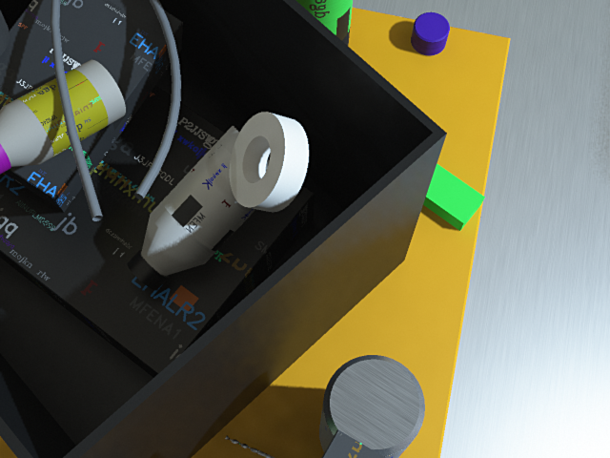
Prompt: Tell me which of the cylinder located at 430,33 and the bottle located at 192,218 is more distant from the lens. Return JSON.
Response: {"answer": "cylinder"}

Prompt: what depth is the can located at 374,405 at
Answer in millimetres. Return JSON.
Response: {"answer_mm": 541}

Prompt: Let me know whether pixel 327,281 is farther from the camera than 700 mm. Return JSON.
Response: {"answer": false}

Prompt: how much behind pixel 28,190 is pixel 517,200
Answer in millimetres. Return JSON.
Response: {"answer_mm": 815}

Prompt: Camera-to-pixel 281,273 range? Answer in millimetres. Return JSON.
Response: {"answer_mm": 471}

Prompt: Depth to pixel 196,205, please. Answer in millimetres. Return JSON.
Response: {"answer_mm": 597}

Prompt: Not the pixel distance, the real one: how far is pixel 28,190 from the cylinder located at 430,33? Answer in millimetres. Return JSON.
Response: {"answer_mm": 379}

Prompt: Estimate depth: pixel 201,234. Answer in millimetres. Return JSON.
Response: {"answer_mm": 601}

